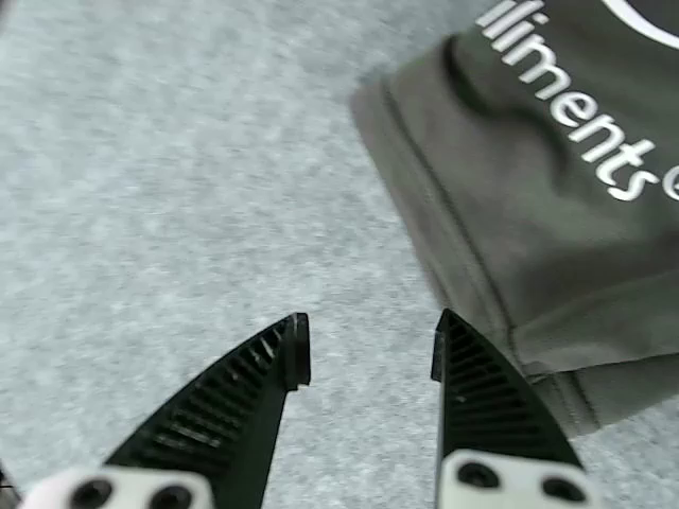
[INFO] direct distance the surface at 54,170–the surface at 529,389 (millimeters): 283
[INFO] the surface at 234,103 z distance from camera (millimeters): 223
[INFO] which farther the surface at 395,193 vs the surface at 54,170: surface at 54,170
[INFO] viewer distance to the surface at 158,246 (millimeters): 263
